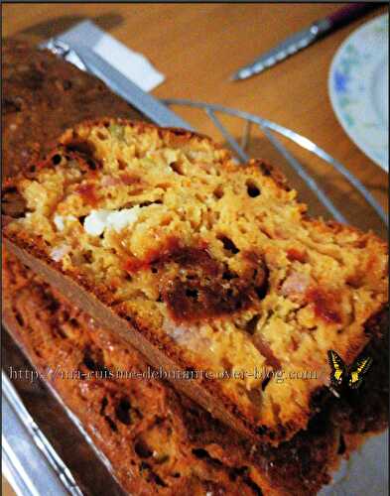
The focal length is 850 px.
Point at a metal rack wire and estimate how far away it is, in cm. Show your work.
Position in the image: (283, 150)
Edges: (168, 98), (386, 215)
Size in the image = √((386 - 168)² + (215 - 98)²) = 247 px
Physical size ≈ 11.8 cm
Depth = focal length · physical size / size in the image = 850 · 11.8 / 247 = 40.6 cm
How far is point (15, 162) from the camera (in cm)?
33.8
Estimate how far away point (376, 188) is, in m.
0.43
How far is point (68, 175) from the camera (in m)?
0.31
